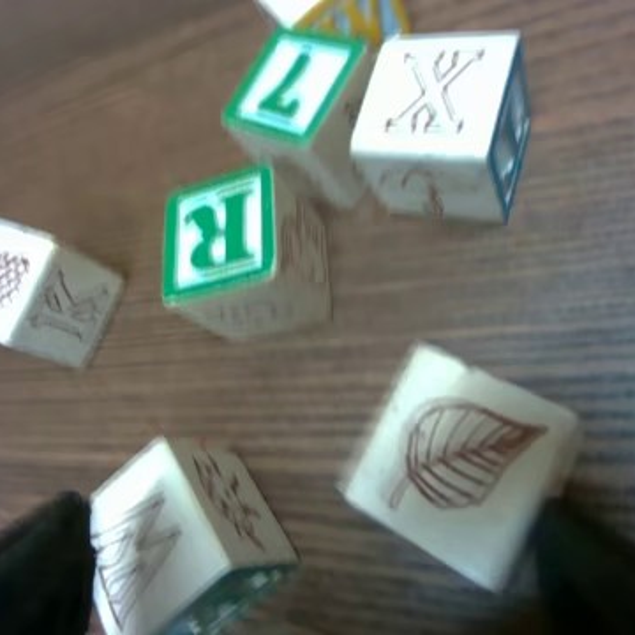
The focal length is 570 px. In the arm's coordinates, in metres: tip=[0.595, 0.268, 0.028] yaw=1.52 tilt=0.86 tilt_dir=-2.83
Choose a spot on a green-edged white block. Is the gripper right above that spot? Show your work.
Green-edged white block: pixel (246, 283)
Spot straight below the gripper: (382, 526)
Offset right in the picture ≈ -0.020 m
Offset up in the picture ≈ 0.048 m
Picture right, in the arm's axes = (cos(yaw), sin(yaw)) = (cos(1.52), sin(1.52)) = (0.051, 0.999)
Picture up, in the arm's axes = (-sin(yaw), cos(yaw)) = (-0.999, 0.051)
Move = offset right * picture right + offset up * picture up = -0.020 * (0.051, 0.999) + 0.048 * (-0.999, 0.051) = (-0.049, -0.018) m
Target = tip + move = (0.595, 0.268) + (-0.049, -0.018) = (0.546, 0.250) m
Distance to move = sqrt((-0.049)^2 + (-0.018)^2) = 0.052 m
Lined up (within 0.02 m)? 0.052 >= 0.02, so no
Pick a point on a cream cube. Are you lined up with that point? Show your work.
Cream cube: pixel (461, 464)
Spot straight below the gripper: (382, 526)
Offset right in the picture ≈ 0.023 m
Offset up in the picture ≈ 0.009 m
Picture right, in the arm's axes = (cos(yaw), sin(yaw)) = (cos(1.52), sin(1.52)) = (0.051, 0.999)
Picture up, in the arm's axes = (-sin(yaw), cos(yaw)) = (-0.999, 0.051)
Move = offset right * picture right + offset up * picture up = 0.023 * (0.051, 0.999) + 0.009 * (-0.999, 0.051) = (-0.008, 0.023) m
Target = tip + move = (0.595, 0.268) + (-0.008, 0.023) = (0.587, 0.291) m
Distance to move = sqrt((-0.008)^2 + 0.023^2) = 0.024 m
Lined up (within 0.02 m)? 0.024 >= 0.02, so no
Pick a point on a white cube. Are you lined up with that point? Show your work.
White cube: pixel (34, 297)
Spot straight below the gripper: (382, 526)
Offset right in the picture ≈ -0.087 m
Offset up in the picture ≈ 0.056 m
Picture right, in the arm's axes = (cos(yaw), sin(yaw)) = (cos(1.52), sin(1.52)) = (0.051, 0.999)
Picture up, in the arm's axes = (-sin(yaw), cos(yaw)) = (-0.999, 0.051)
Move = offset right * picture right + offset up * picture up = -0.087 * (0.051, 0.999) + 0.056 * (-0.999, 0.051) = (-0.060, -0.084) m
Target = tip + move = (0.595, 0.268) + (-0.060, -0.084) = (0.535, 0.184) m
Distance to move = sqrt((-0.060)^2 + (-0.084)^2) = 0.103 m
Lined up (within 0.02 m)? 0.103 >= 0.02, so no
